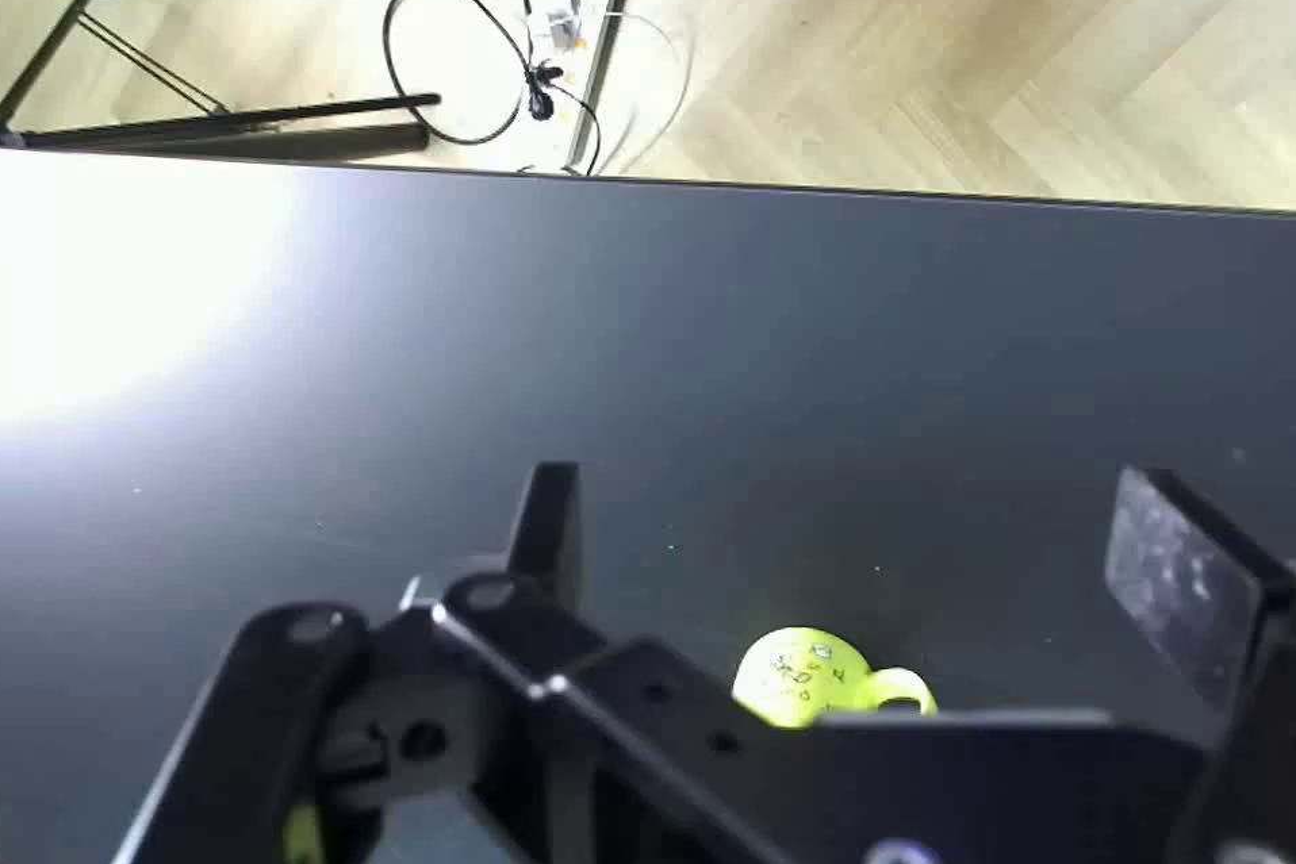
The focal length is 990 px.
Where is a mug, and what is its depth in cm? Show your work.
Location: (793, 678)
Edges: (735, 677), (921, 677)
Span in pixels = 921 - 735 = 186 px
Real span ≈ 10.4 cm
Distance = focal length * real span / span in pixels = 990 * 10.4 / 186 = 55.4 cm
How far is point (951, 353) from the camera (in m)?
0.523
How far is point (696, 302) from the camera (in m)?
0.547
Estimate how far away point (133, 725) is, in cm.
74.8
